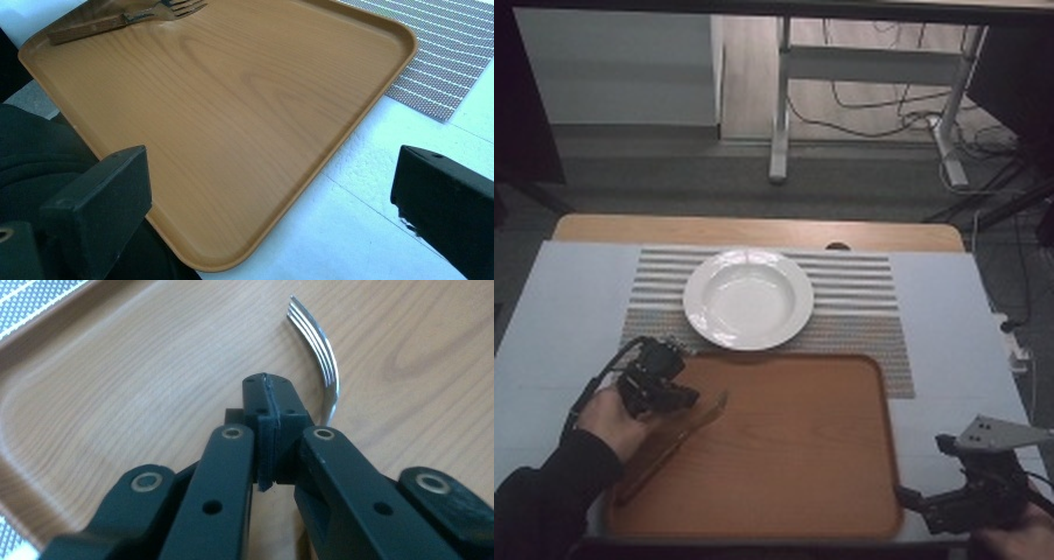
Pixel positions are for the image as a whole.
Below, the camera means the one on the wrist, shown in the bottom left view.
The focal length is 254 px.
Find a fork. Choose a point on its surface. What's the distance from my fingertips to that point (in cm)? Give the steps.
Where the fingertips would meet: pixel (258, 408), depth ≈ 10.8 cm
Fork: pixel (317, 350), depth ≈ 13.0 cm
Forward = object depth - fingertip depth = 13.0 - 10.8 = 2.2 cm
Right of the fingertips ≈ 3.1 cm
Down from the fingertips ≈ -3.1 cm
Straight-line distance = sqrt(forward^2 + right^2 + down^2) = sqrt(2.2^2 + 3.1^2 + (-3.1)^2) = 4.9 cm
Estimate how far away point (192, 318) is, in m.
0.122
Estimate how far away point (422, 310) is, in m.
0.143
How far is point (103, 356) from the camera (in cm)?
11.4
